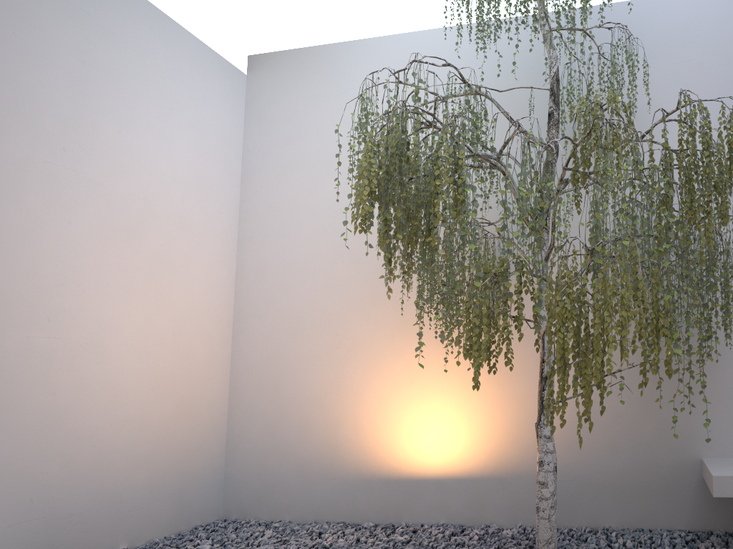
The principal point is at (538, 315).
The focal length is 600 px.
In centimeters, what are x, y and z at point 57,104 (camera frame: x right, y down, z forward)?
(-245, -107, 306)

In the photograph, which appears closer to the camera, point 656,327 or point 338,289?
point 656,327

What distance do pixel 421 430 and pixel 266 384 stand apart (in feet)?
3.90

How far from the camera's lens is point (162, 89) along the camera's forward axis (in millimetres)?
3723

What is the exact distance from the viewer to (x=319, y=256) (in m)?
4.22

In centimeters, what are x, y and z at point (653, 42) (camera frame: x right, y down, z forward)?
(73, -178, 392)

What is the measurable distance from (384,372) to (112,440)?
1.52 m

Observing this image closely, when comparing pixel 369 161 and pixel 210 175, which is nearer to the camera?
pixel 369 161

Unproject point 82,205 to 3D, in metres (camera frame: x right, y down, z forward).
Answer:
(-2.41, -0.58, 3.18)

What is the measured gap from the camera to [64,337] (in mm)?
3067

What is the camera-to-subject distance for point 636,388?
3686 millimetres

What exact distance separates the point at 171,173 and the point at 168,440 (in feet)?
5.47

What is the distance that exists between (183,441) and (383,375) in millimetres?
1288

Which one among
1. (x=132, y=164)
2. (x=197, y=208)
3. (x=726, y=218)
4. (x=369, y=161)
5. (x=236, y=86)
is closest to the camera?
(x=369, y=161)

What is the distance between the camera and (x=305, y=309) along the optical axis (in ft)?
13.7

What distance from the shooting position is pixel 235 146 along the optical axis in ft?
14.3

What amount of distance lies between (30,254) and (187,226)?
104 cm

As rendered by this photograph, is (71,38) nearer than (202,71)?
Yes

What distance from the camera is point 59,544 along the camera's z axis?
9.87 ft

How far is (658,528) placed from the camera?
354 centimetres

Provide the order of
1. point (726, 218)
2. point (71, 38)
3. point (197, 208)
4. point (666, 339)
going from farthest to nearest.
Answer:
point (197, 208) → point (71, 38) → point (726, 218) → point (666, 339)

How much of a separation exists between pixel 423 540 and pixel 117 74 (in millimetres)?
3194

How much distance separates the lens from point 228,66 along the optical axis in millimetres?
4321
